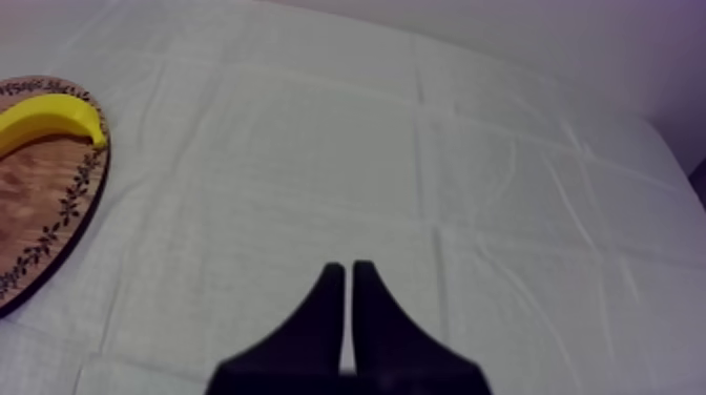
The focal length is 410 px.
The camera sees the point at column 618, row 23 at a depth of 0.555 m.
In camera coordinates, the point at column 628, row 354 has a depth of 0.305 m.
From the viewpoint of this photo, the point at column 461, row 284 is 0.323 m away.
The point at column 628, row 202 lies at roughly 0.464 m from the camera.
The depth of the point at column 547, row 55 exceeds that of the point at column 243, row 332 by 0.359 m.
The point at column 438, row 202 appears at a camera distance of 0.379 m.
